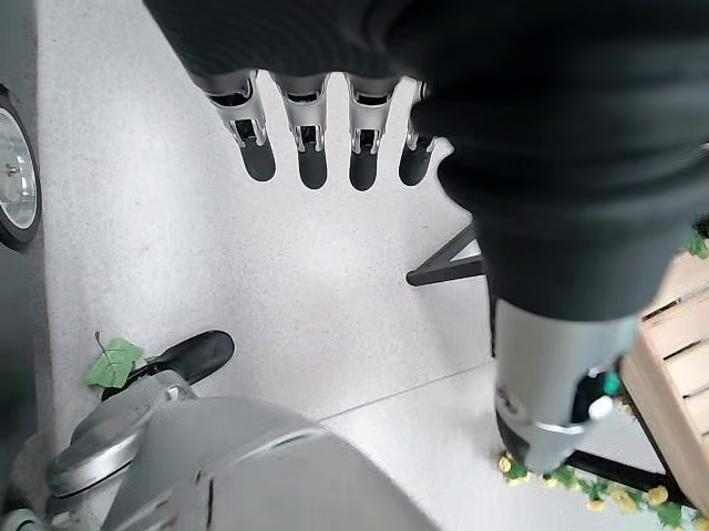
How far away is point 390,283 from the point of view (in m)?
0.707

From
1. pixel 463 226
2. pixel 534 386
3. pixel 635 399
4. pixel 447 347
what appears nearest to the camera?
pixel 534 386

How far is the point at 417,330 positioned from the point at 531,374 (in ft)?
2.095

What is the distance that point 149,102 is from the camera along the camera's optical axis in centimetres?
58.0

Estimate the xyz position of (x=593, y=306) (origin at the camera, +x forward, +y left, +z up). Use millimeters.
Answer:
(64, -43, -4)

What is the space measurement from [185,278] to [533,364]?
58.4 centimetres

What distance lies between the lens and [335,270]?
664 millimetres

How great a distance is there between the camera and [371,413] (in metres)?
0.642

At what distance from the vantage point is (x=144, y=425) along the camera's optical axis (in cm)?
25.6

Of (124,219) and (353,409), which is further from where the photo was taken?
(353,409)

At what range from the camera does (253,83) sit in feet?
0.339

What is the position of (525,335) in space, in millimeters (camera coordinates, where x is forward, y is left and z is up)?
(76, -36, -11)

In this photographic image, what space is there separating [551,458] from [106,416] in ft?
1.086

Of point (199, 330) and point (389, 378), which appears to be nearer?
point (199, 330)

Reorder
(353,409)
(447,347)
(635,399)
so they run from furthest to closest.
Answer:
1. (447,347)
2. (353,409)
3. (635,399)

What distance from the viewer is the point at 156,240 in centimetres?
55.5

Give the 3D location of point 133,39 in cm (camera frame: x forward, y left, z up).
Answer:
(58.2, 38.5, 41.6)

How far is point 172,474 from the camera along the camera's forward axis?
0.124 m

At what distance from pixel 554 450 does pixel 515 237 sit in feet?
0.225

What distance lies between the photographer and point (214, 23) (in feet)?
0.214

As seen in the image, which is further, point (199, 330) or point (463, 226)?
point (463, 226)

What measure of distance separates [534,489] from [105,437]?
0.828 m

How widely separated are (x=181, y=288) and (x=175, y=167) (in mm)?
205
